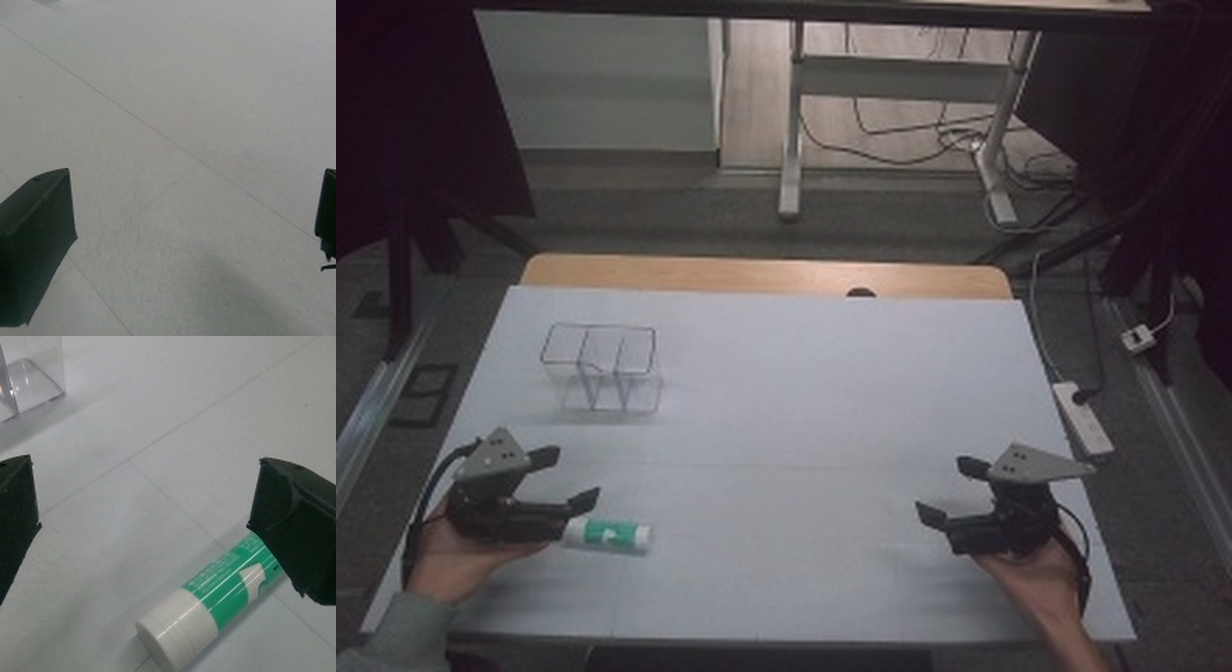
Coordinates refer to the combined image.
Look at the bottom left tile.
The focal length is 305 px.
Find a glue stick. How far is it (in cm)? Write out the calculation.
Position in the image: (209, 602)
Opposite edges: (192, 580), (227, 625)
Size in pixels = √((227 - 192)² + (625 - 580)²) = 57 px
Actual size ≈ 2.5 cm
Distance from the camera = focal length × actual size / size in pixels = 305 × 2.5 / 57 = 13.4 cm
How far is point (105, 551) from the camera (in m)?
0.164
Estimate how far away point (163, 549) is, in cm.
16.7
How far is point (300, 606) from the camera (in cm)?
15.5
